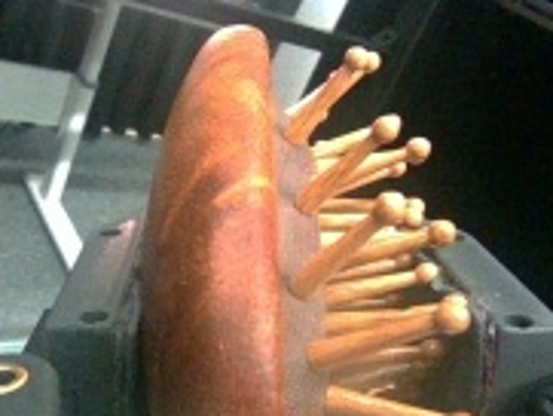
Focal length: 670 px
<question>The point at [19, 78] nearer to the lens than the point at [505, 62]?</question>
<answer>no</answer>
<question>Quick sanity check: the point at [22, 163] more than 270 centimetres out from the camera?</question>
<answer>no</answer>
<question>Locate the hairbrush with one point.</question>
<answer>[224, 341]</answer>
